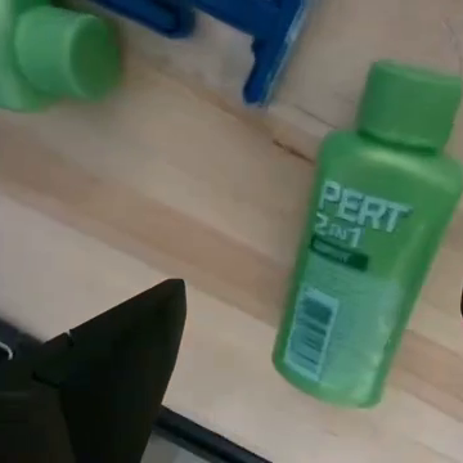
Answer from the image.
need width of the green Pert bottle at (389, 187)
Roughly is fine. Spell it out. thirty-three millimetres
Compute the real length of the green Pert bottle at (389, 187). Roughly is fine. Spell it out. ninety-five millimetres
